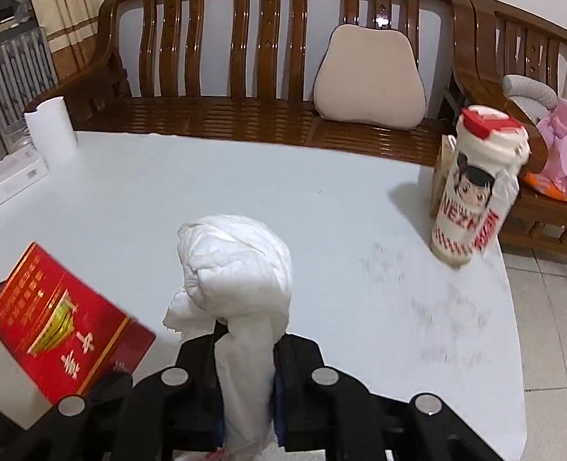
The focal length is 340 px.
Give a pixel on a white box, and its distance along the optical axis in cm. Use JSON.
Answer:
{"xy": [5, 184], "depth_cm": 49.0}

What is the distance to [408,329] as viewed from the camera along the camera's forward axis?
0.340 meters

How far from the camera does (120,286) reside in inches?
14.80

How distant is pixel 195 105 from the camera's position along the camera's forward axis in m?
1.339

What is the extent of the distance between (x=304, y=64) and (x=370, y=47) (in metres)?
0.286

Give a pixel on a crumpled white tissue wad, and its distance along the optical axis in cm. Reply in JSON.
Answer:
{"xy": [239, 274], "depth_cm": 10.2}

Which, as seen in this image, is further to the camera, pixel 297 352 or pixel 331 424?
pixel 297 352

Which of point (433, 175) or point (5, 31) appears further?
point (5, 31)

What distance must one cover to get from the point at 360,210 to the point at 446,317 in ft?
0.664

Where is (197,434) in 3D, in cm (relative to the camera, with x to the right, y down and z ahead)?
(-1.8, 4.7, 6.5)

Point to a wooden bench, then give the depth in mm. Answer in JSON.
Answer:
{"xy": [278, 62], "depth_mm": 1279}

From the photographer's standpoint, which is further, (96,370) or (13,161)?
(13,161)

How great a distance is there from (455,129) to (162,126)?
1.191 meters

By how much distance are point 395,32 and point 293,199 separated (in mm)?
1016

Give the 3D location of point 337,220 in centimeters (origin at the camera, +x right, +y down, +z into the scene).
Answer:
(7.5, -1.3, 46.5)

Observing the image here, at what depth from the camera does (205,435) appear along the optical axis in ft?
0.212

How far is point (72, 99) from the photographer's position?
111.8 centimetres

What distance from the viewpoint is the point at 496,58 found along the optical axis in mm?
1040

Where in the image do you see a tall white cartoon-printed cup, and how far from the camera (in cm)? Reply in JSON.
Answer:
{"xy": [476, 187], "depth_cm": 31.4}

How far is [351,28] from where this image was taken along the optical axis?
1106mm

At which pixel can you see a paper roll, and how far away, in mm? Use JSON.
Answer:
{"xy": [52, 127], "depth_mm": 549}

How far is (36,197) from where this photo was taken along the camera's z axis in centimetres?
51.0
